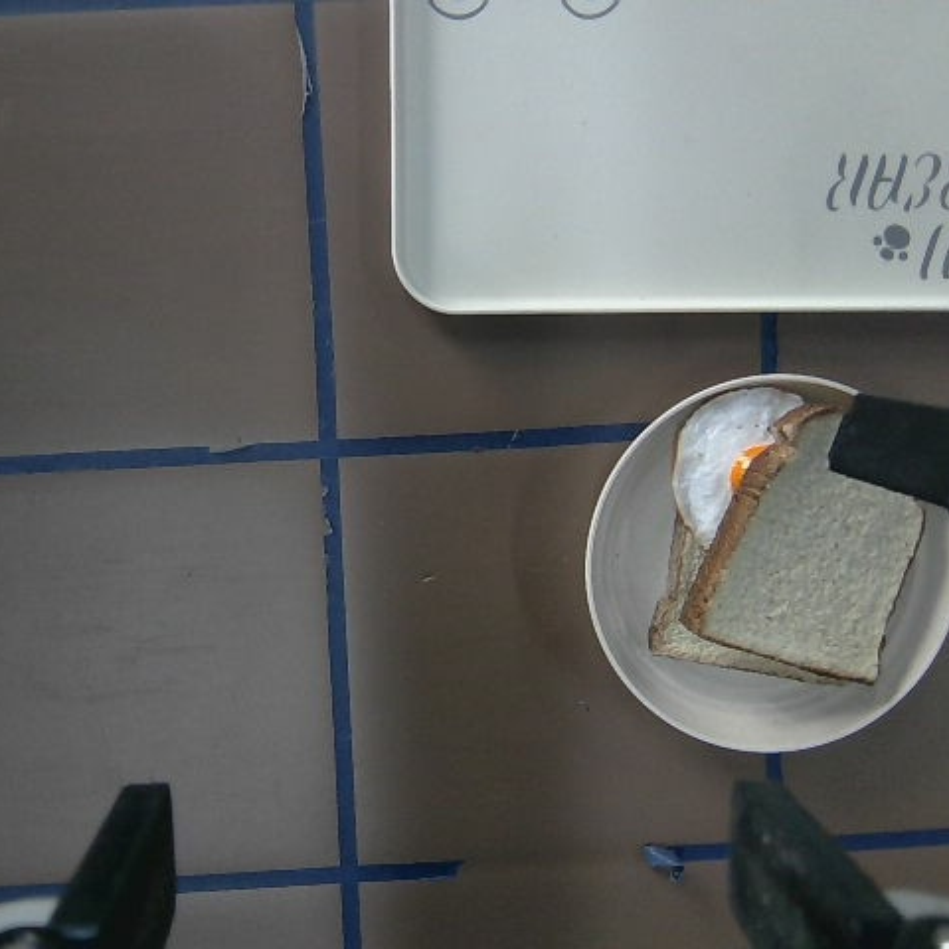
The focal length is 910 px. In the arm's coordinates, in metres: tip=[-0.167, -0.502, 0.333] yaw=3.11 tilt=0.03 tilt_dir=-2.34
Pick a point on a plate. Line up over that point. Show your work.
Plate: pixel (625, 596)
Where the gripper would land: (385, 529)
Gap right in the image ≈ 0.130 m
Gap up in the image ≈ -0.038 m
Image right, in the arm's axes = (cos(yaw), sin(yaw)) = (cos(3.11), sin(3.11)) = (-1.000, 0.032)
Image up, in the arm's axes = (-sin(yaw), cos(yaw)) = (-0.032, -1.000)
Move = gap right × image right + gap up × image up = 0.130 × (-1.000, 0.032) + (-0.038) × (-0.032, -1.000) = (-0.129, 0.042) m
Goal = tip + move = (-0.167, -0.502) + (-0.129, 0.042) = (-0.296, -0.460) m
Distance to move = √((-0.129)² + 0.042²) = 0.136 m
Lined up to begin with (within 0.02 m)? 0.136 ≥ 0.02, so no
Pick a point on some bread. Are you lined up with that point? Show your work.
Bread: pixel (813, 574)
Where the gripper would land: (385, 529)
Gap right in the image ≈ 0.218 m
Gap up in the image ≈ -0.021 m
Image right, in the arm's axes = (cos(yaw), sin(yaw)) = (cos(3.11), sin(3.11)) = (-1.000, 0.032)
Image up, in the arm's axes = (-sin(yaw), cos(yaw)) = (-0.032, -1.000)
Move = gap right × image right + gap up × image up = 0.218 × (-1.000, 0.032) + (-0.021) × (-0.032, -1.000) = (-0.217, 0.028) m
Goal = tip + move = (-0.167, -0.502) + (-0.217, 0.028) = (-0.384, -0.474) m
Distance to move = √((-0.217)² + 0.028²) = 0.219 m
Lined up (within 0.02 m)? 0.219 ≥ 0.02, so no
